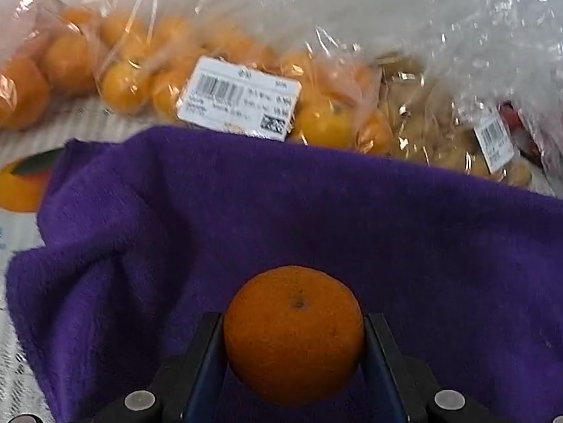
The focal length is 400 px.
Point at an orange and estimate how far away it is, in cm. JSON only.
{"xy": [294, 335], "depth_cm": 10.1}
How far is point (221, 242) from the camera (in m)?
0.164
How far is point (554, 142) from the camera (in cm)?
23.6
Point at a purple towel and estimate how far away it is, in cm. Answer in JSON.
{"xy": [516, 291], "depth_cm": 19.2}
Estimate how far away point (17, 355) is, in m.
0.119
